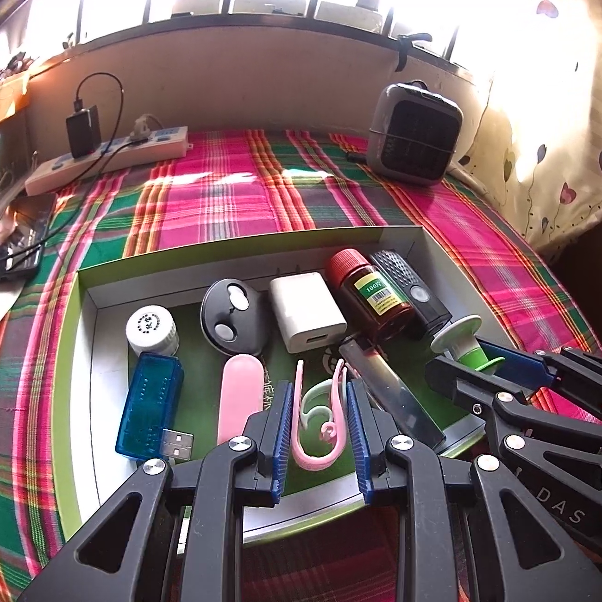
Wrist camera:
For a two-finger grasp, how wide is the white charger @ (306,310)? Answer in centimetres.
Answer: 3.3 centimetres wide.
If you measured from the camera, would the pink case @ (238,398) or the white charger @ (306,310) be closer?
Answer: Looks like the pink case.
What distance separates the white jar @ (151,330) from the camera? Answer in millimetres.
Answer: Approximately 124 millimetres.
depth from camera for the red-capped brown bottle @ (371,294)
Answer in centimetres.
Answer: Approximately 15.1 centimetres.
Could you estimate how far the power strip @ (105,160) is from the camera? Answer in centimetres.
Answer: Its depth is about 24.7 centimetres.
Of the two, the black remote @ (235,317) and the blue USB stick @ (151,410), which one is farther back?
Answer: The black remote is farther.
